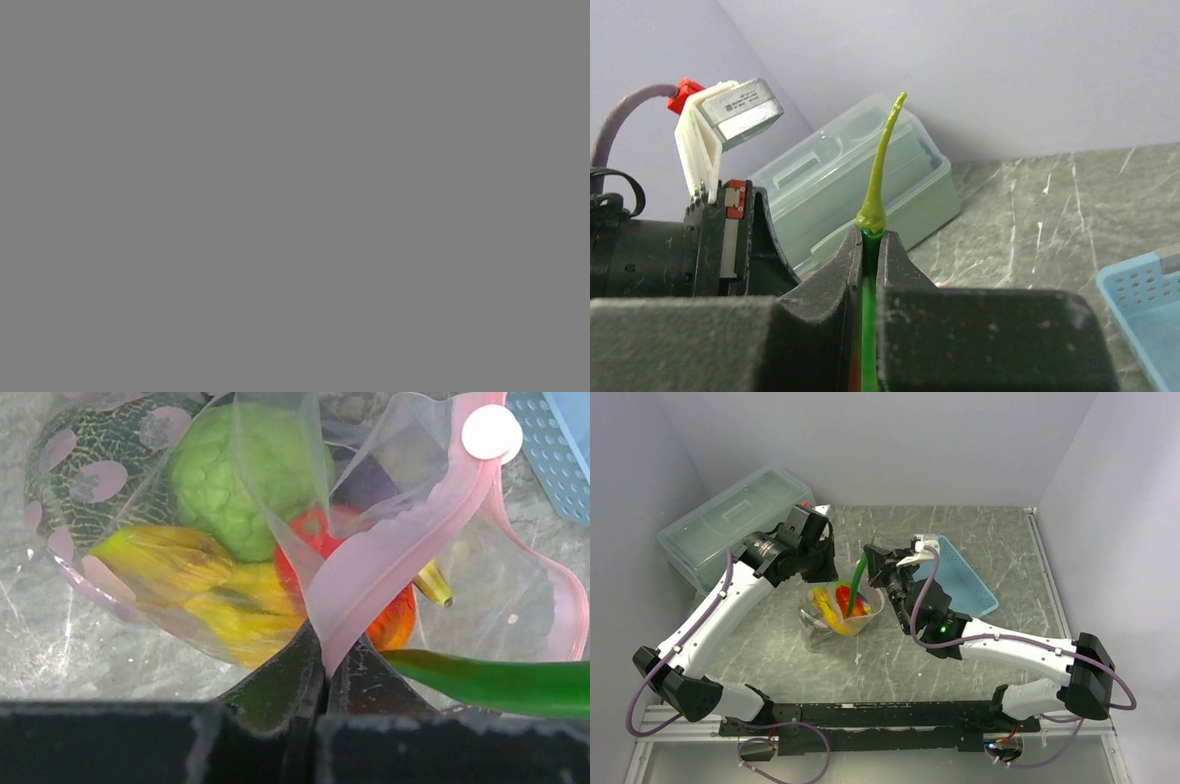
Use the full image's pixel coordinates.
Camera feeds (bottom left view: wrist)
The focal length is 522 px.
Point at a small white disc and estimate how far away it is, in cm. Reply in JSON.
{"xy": [491, 433], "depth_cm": 13.8}
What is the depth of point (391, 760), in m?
0.032
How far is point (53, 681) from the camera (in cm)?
37.4
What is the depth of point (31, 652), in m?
0.365
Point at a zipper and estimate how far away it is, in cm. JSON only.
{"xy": [393, 550], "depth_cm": 12.6}
